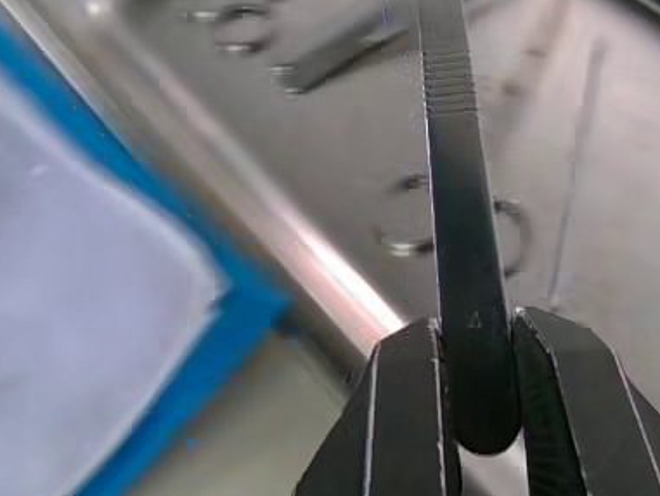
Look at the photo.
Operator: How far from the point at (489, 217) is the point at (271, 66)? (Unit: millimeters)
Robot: 148
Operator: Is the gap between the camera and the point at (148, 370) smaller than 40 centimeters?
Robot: yes
